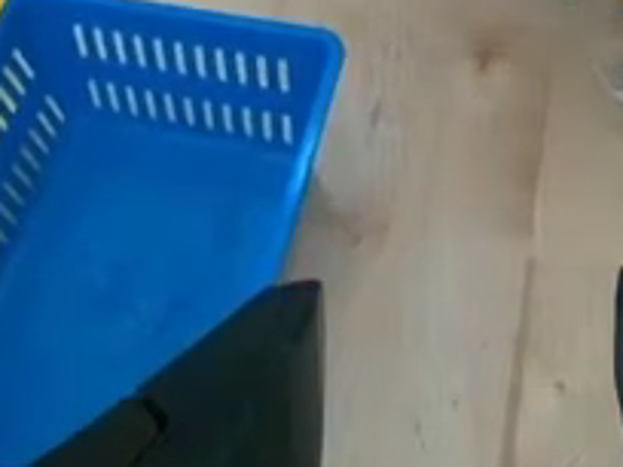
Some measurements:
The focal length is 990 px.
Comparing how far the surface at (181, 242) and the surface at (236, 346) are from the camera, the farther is the surface at (181, 242).
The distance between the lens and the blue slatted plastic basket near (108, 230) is 33 centimetres.
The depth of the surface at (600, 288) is 31 centimetres.
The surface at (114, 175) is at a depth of 34 centimetres.
